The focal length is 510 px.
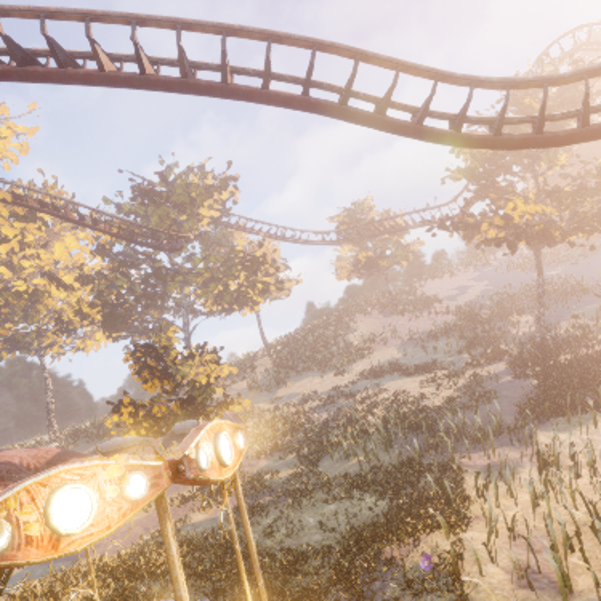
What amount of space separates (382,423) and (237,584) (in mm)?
12088

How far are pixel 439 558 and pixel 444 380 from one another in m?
20.3

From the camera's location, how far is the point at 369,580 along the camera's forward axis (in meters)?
12.5

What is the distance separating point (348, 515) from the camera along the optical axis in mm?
16724

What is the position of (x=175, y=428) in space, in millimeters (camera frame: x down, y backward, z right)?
(2454, -9644, -2389)

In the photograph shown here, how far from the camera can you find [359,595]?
12045mm

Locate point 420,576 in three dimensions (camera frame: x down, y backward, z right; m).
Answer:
(6.30, -11.67, 2.73)

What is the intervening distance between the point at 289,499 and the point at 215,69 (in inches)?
548

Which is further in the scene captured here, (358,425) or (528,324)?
(528,324)

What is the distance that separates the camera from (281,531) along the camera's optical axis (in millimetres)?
16165

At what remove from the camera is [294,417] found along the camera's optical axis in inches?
1222

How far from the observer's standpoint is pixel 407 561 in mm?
12235

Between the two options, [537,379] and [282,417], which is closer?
[537,379]

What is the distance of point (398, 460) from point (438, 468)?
201 cm

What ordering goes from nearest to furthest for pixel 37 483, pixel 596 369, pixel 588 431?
pixel 37 483, pixel 588 431, pixel 596 369

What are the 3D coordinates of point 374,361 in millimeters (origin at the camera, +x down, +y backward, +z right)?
(4946, -41209, 5852)

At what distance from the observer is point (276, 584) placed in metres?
13.3

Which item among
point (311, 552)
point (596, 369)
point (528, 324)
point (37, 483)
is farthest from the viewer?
point (528, 324)

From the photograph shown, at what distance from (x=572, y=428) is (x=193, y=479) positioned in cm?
1811

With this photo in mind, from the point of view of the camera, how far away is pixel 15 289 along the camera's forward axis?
139 ft

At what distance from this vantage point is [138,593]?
13775 mm

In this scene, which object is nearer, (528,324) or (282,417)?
(282,417)

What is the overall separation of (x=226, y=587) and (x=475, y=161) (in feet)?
90.8
